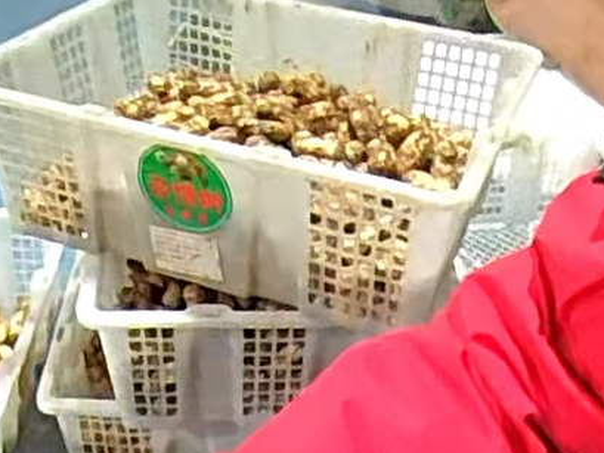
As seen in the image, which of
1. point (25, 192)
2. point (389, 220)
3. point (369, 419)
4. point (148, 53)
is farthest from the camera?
point (148, 53)

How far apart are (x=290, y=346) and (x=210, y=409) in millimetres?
121

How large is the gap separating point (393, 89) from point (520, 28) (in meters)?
0.770

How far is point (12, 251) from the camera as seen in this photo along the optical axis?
1201 millimetres

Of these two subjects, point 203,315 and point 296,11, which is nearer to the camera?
point 203,315

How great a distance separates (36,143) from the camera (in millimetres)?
762

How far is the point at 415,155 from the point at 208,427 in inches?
13.40

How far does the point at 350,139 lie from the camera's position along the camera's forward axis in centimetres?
85.4

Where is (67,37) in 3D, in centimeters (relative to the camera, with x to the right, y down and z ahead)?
(-23.6, -19.0, 88.5)

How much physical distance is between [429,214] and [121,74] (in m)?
0.490

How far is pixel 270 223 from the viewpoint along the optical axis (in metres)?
0.721

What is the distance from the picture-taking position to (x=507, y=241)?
55.62 inches

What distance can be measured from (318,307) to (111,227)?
0.215m

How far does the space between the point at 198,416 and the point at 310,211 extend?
10.84 inches

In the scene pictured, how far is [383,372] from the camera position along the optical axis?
0.366 meters

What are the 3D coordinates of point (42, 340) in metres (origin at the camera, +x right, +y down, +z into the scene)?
(-0.332, 0.145, 1.112)

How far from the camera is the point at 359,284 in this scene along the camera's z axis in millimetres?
712

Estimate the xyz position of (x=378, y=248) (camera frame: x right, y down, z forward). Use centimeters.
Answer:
(6.1, 1.8, 69.7)

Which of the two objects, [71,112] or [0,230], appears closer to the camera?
[71,112]

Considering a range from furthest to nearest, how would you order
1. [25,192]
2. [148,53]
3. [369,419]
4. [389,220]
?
[148,53] → [25,192] → [389,220] → [369,419]

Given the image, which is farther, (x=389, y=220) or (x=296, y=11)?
(x=296, y=11)

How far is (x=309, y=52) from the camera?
951 mm

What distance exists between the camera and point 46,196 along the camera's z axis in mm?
802
